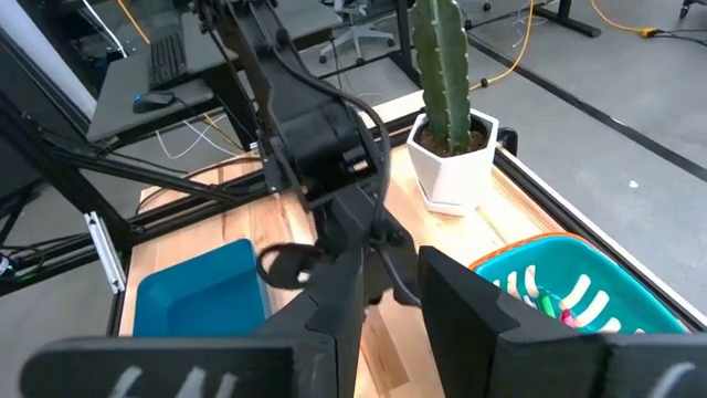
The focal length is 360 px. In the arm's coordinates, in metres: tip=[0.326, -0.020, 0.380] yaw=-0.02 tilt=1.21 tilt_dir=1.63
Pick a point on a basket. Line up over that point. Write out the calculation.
Basket: at (550, 265)
Where the gripper would land: below the image
Offset right in the image ≈ 0.178 m
Offset up in the image ≈ 0.223 m
Image right, in the arm's axes = (cos(yaw), sin(yaw)) = (cos(-0.02), sin(-0.02)) = (1.000, -0.020)
Image up, in the arm's axes = (-sin(yaw), cos(yaw)) = (0.020, 1.000)
Move = offset right × image right + offset up × image up = 0.178 × (1.000, -0.020) + 0.223 × (0.020, 1.000) = (0.182, 0.219) m
New position = tip + move = (0.326, -0.020) + (0.182, 0.219) = (0.508, 0.199) m
Distance to move = √(0.182² + 0.219²) = 0.285 m
Lined up already (within 0.02 m)? 0.285 ≥ 0.02, so no
